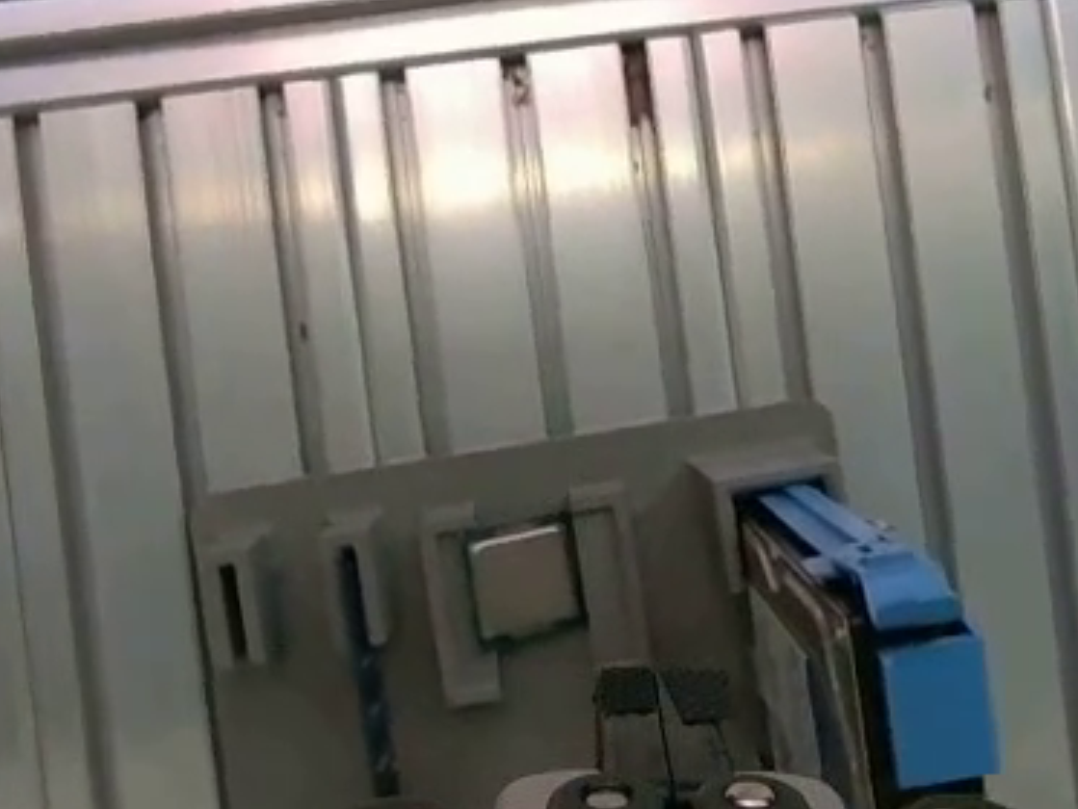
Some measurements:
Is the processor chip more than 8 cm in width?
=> No.
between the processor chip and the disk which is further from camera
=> The processor chip.
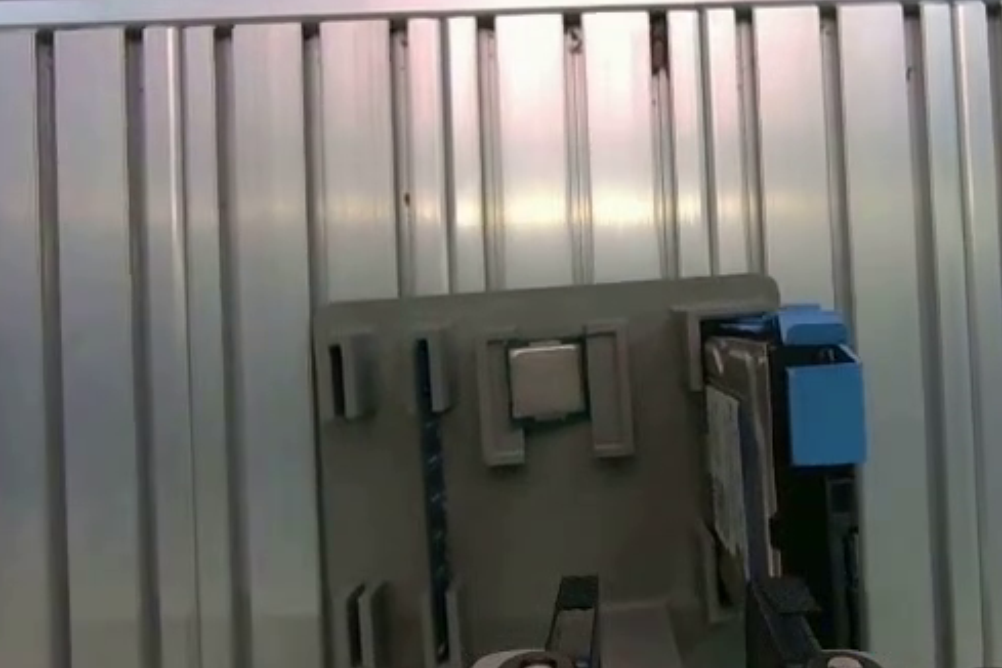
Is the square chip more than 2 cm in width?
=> Yes.
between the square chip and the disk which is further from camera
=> The square chip.
